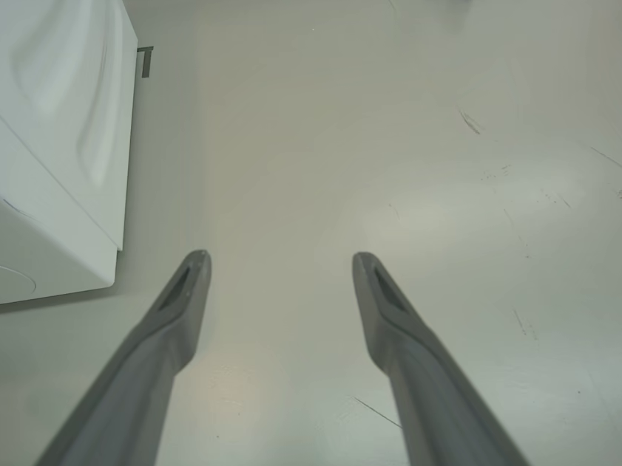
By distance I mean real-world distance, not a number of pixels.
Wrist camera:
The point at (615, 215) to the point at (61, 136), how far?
60.5 centimetres
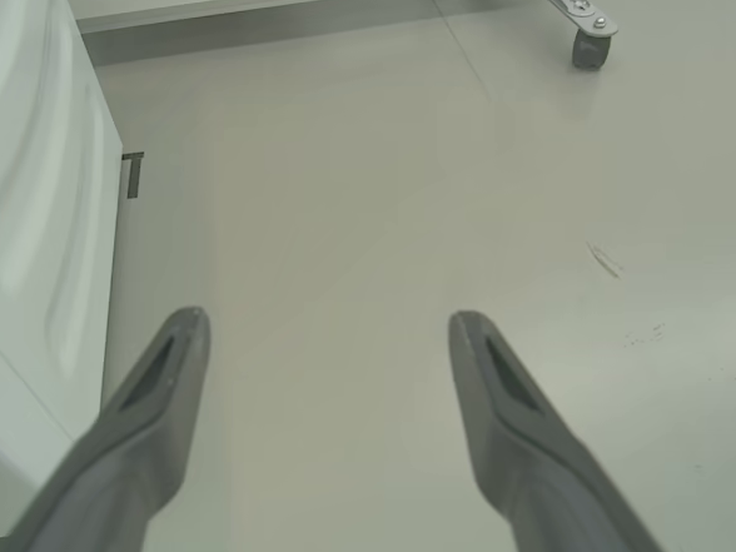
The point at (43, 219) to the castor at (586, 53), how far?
71.3 centimetres
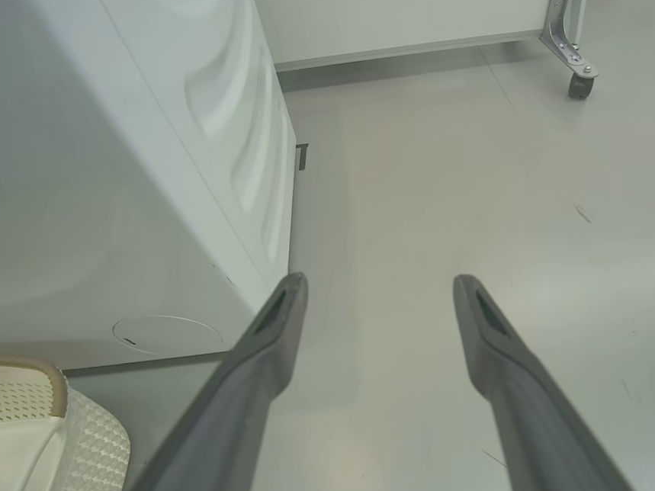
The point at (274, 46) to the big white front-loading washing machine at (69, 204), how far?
68.9 centimetres
